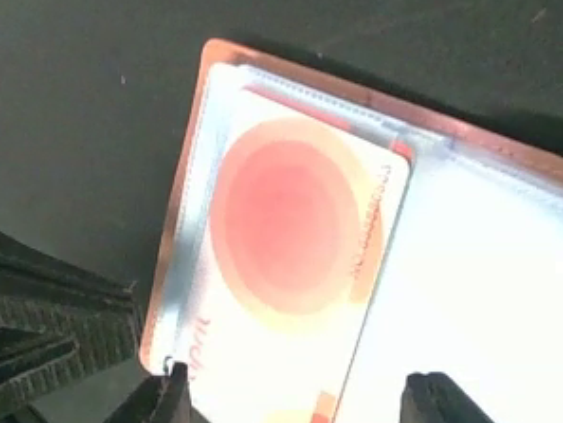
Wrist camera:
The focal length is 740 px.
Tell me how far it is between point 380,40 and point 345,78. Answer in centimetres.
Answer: 1.3 centimeters
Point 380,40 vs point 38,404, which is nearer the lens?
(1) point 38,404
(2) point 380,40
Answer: 2
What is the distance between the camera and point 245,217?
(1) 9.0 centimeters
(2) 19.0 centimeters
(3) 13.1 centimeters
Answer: 2
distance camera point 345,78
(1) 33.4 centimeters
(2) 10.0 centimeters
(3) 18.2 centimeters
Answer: 3
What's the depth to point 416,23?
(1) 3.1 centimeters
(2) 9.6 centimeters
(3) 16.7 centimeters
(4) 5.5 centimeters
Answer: 3
